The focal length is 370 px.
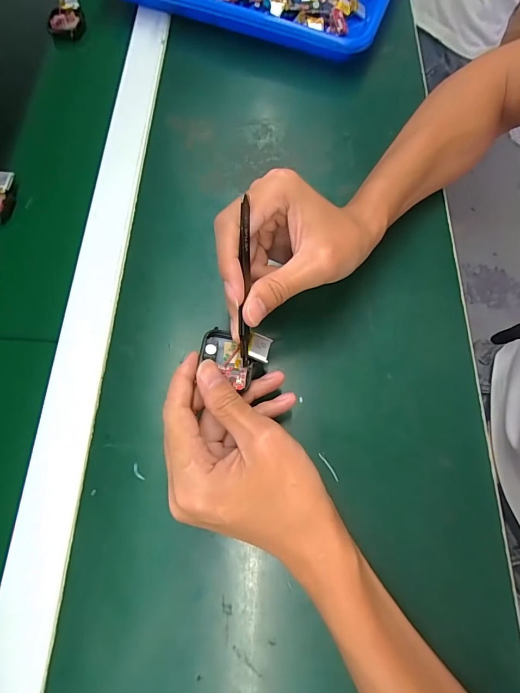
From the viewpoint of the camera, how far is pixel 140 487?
263mm

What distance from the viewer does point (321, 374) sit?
0.969 ft

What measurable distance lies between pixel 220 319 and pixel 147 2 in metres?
0.41

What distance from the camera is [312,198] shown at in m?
0.24

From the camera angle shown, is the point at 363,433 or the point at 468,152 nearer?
the point at 363,433

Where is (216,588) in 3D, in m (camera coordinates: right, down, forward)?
(-0.029, 0.160, 0.244)

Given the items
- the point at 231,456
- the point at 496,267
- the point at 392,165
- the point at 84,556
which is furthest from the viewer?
the point at 496,267

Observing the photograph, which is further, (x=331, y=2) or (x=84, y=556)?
(x=331, y=2)

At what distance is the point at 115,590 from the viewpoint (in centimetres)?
24.1

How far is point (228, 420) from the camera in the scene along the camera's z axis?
8.81 inches

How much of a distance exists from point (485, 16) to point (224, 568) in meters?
0.96

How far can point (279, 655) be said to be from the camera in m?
0.23

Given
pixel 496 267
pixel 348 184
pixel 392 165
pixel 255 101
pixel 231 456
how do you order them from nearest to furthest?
pixel 231 456 → pixel 392 165 → pixel 348 184 → pixel 255 101 → pixel 496 267

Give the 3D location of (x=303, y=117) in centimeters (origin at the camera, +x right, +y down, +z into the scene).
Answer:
(4.7, -24.6, 39.4)

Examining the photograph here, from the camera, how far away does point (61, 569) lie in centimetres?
24.5

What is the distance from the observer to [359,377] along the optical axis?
0.29 meters

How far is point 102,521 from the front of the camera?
0.25 metres

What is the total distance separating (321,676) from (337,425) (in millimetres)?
155

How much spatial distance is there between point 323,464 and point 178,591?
12.8 centimetres

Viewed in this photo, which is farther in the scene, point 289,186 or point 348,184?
point 348,184

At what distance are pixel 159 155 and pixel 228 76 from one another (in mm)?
139

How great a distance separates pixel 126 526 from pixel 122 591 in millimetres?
38

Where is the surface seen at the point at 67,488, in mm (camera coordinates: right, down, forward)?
(-143, 105, 273)
